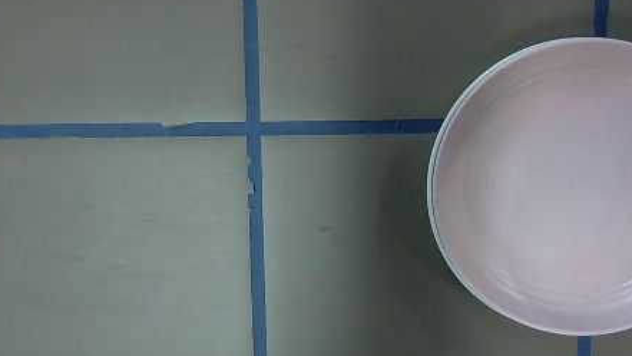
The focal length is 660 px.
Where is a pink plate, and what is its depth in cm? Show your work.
Pixel: (556, 224)
Edge pixels: (533, 46), (590, 333)
Size in pixels = √((590 - 533)² + (333 - 46)²) = 293 px
True size ≈ 20.5 cm
Depth = focal length · true size / size in pixels = 660 · 20.5 / 293 = 46.2 cm
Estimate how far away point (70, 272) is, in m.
0.48
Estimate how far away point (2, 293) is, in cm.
48.5
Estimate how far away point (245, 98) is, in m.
0.47
